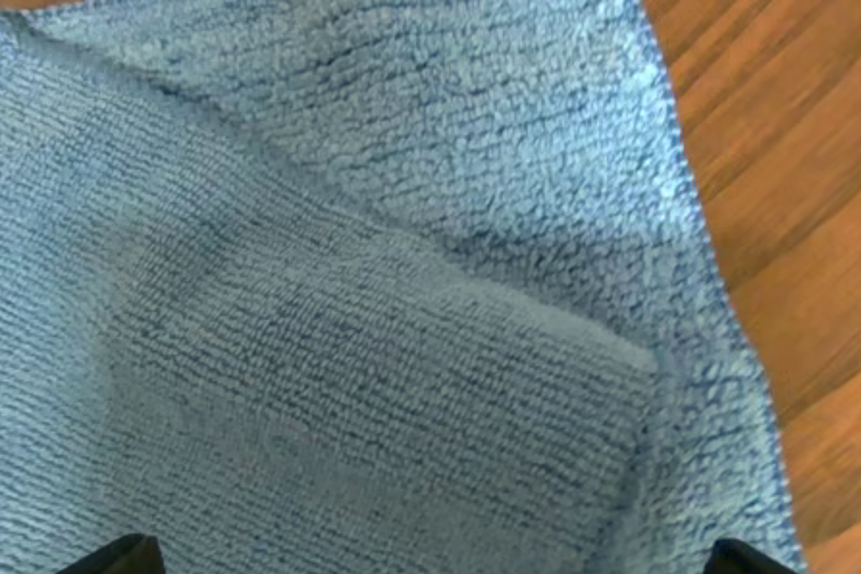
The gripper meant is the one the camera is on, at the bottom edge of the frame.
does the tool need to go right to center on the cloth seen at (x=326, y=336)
no
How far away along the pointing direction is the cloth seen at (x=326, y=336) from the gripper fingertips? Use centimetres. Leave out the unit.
3.3
